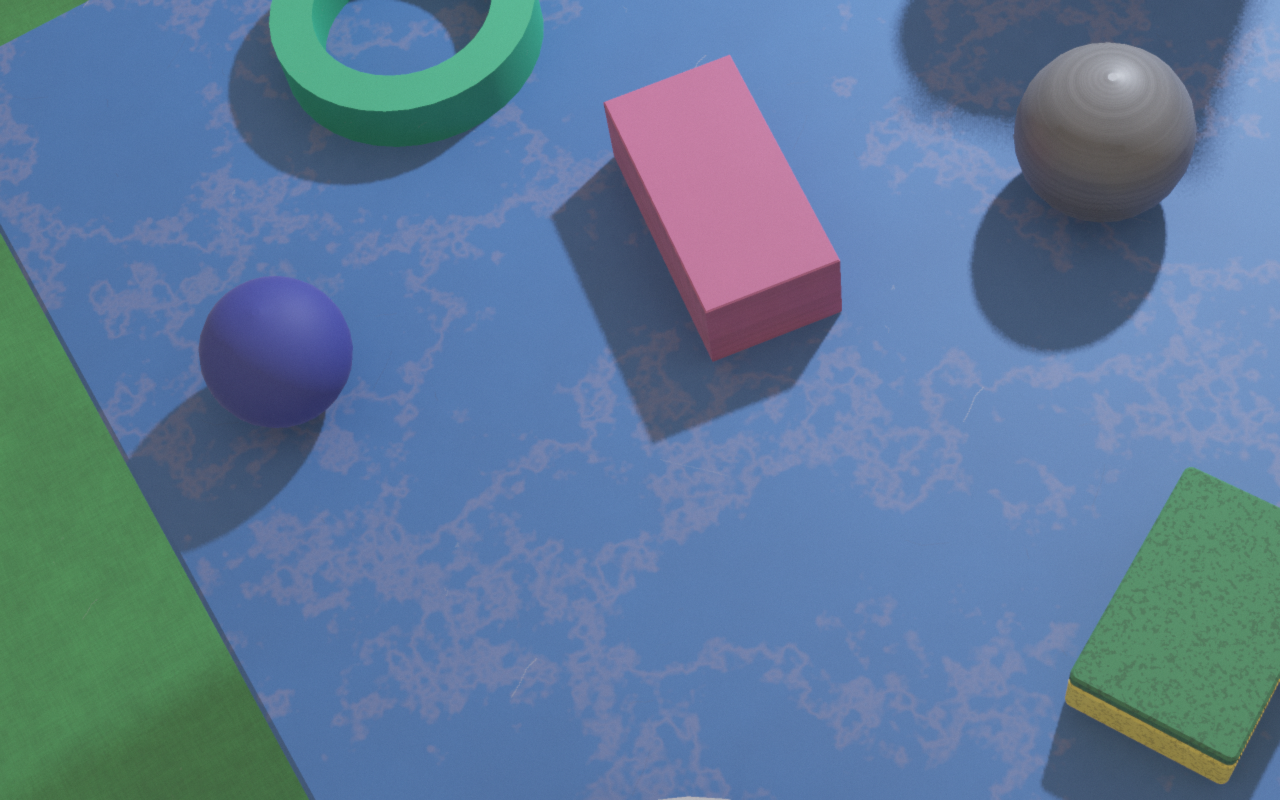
Query: What is the distance between the camera and point <803, 271>? No need to be exact.
Result: ~29 inches
Query: Depth reading at the sponge @ <1191, 630>? No need to be exact.
Result: ~26 inches
Query: What distance separates the block @ <724, 208> from the camera? No need to be exact.
Result: ~30 inches
Query: the ball @ <1104, 132> further than 40 inches from cam
Yes or no?
Result: no
Query: Between the ball @ <1104, 132> and the sponge @ <1191, 630>, how far is it? No need to be exact.
Result: ~7 inches
Query: Is point <1221, 714> more than 39 inches from where the picture was taken? Yes or no?
Result: no
Query: How far are point <1075, 575> and the block @ <724, 208> from each other? No need to be exact.
Result: ~7 inches
